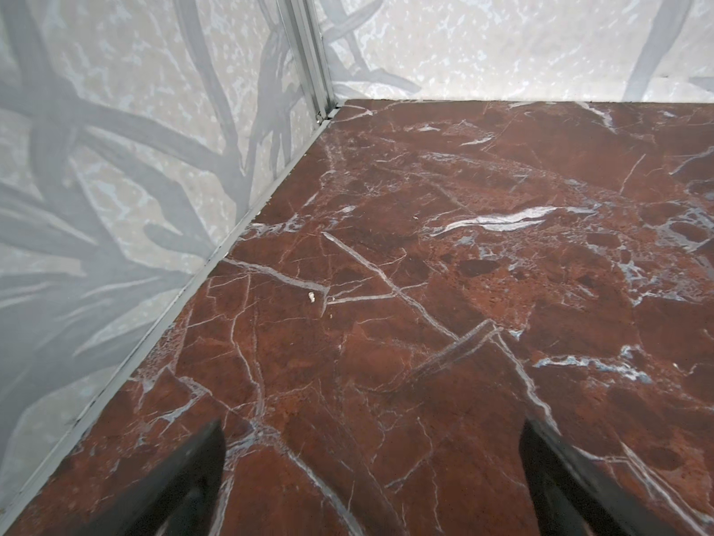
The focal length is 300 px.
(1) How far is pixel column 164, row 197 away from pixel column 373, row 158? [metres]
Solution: 0.205
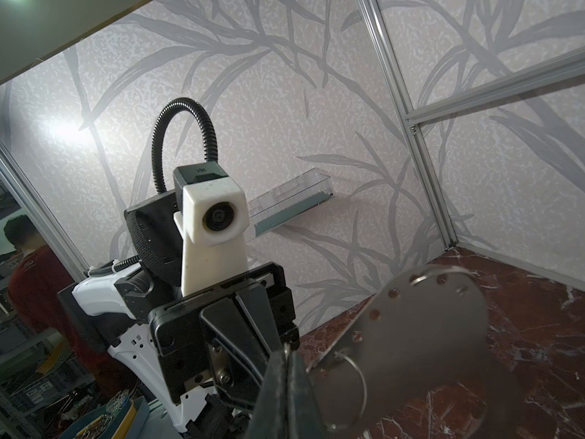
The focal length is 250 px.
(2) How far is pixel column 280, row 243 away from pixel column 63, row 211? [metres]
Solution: 0.612
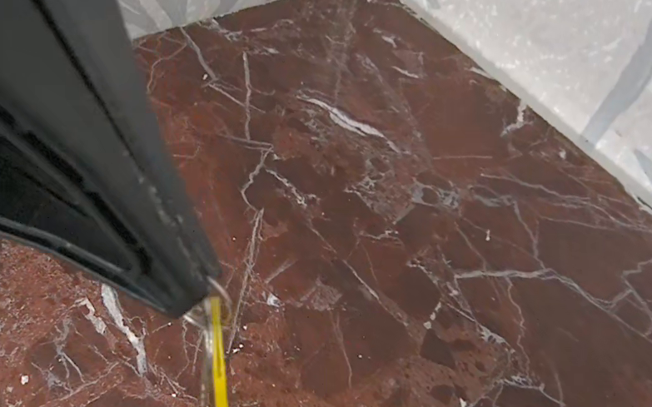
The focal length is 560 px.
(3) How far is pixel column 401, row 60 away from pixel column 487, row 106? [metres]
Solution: 0.108
